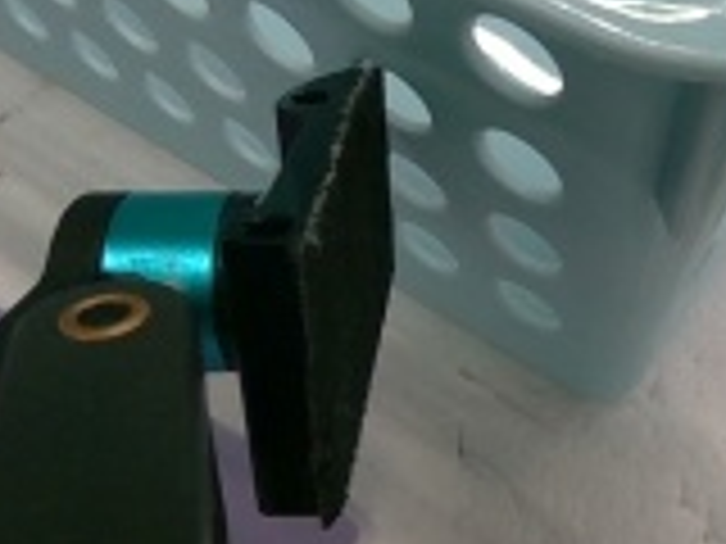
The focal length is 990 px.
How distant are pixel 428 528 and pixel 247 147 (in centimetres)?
5.7

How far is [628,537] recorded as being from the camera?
0.126 meters

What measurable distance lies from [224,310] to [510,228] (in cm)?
3.5

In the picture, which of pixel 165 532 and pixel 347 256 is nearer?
pixel 165 532

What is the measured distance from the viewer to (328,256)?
7.9 cm

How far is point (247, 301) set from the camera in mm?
76

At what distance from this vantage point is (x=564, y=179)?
90mm

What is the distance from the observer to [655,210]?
0.088 meters

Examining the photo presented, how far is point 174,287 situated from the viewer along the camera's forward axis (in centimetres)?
7.7

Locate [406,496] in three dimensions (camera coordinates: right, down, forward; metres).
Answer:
(0.006, 0.029, 0.133)

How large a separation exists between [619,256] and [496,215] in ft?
0.047

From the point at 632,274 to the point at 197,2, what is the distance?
0.058 meters

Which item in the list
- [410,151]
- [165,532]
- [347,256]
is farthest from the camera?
[410,151]

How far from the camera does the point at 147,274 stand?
0.273 feet

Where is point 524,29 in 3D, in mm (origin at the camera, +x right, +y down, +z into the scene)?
(13, -20, 77)

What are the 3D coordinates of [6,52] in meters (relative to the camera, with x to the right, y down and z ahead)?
(-0.061, -0.039, 0.180)

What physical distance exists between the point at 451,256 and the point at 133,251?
46 mm

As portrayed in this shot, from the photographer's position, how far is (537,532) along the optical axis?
0.128 metres

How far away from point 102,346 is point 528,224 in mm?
46

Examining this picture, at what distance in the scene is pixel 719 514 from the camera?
0.126 metres

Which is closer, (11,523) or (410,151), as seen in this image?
(11,523)

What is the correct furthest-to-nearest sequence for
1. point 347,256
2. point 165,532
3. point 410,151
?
point 410,151 > point 347,256 > point 165,532
